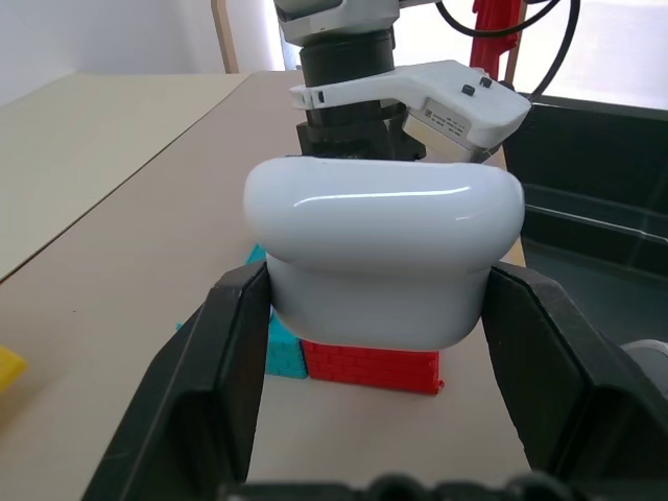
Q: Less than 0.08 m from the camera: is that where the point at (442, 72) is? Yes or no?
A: no
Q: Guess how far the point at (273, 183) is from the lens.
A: About 0.076 m.
